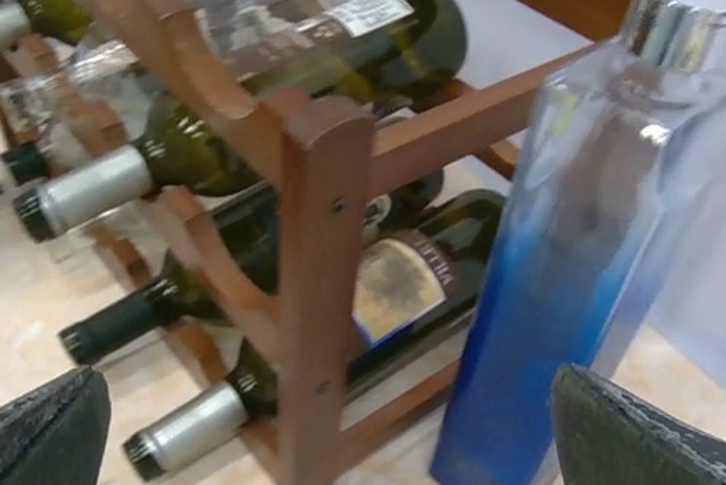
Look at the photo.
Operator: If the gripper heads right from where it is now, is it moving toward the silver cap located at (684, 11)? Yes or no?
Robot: Yes.
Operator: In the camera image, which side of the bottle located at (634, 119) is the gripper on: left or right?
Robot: left
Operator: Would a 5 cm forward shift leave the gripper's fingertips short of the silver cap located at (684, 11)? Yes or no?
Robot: Yes.
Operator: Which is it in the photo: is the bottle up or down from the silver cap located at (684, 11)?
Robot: down
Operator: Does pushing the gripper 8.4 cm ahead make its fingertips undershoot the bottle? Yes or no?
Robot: Yes.
